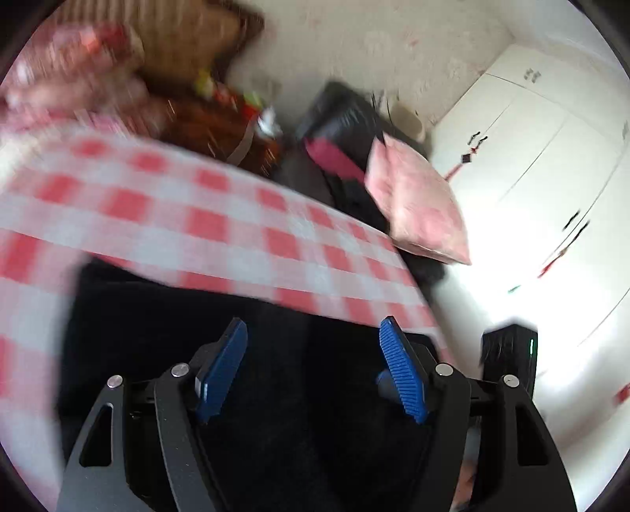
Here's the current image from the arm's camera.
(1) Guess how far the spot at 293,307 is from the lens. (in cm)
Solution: About 28.9 centimetres.
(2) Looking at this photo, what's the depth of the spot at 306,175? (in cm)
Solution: About 88.9 centimetres.
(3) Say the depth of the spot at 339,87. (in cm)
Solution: About 105.8 centimetres.
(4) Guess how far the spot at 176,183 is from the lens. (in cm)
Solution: About 29.4 centimetres.
